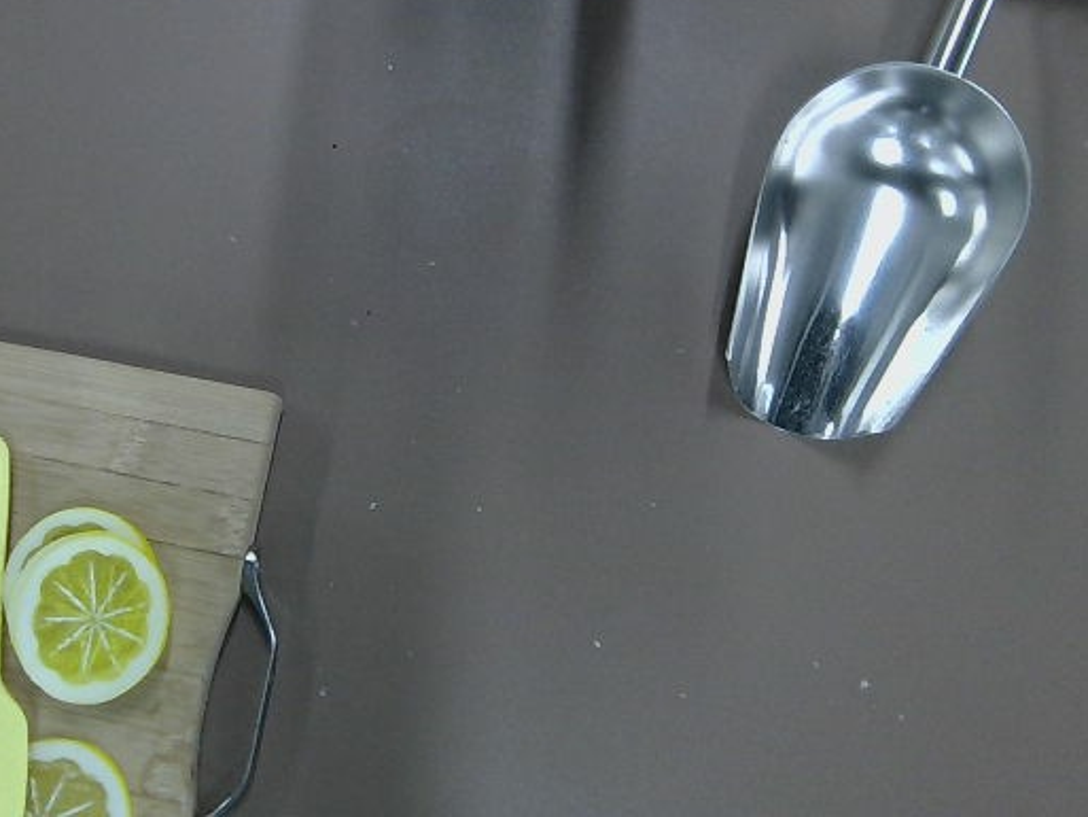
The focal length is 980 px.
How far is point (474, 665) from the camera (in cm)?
38.4
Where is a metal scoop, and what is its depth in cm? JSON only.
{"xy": [876, 257], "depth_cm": 38.4}
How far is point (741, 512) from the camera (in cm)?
39.2
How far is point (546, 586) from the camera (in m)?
0.389
